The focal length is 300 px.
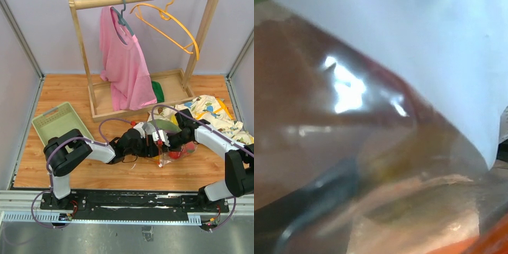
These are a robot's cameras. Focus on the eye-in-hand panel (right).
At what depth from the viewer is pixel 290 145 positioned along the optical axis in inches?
5.56

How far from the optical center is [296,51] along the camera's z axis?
0.14 m

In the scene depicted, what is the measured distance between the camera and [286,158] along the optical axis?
0.14m

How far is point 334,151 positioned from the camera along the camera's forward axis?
14.6cm

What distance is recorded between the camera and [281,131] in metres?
0.14

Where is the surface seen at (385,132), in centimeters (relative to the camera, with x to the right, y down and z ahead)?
(0.3, 0.3, 14.5)

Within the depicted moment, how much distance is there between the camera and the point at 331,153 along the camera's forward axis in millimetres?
146

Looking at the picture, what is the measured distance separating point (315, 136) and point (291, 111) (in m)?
0.01

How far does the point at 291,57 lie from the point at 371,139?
0.05m

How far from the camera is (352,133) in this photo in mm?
146

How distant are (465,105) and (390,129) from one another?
0.06 m

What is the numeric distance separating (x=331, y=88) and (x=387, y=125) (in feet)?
0.10

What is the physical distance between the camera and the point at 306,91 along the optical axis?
14.3cm

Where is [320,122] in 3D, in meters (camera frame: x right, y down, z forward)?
(-0.028, -0.002, 0.145)

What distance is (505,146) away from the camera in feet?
0.44

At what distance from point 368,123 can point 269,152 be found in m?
0.04

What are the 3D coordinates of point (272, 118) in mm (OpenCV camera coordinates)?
(-47, -3, 137)

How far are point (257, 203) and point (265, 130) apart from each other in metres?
0.03
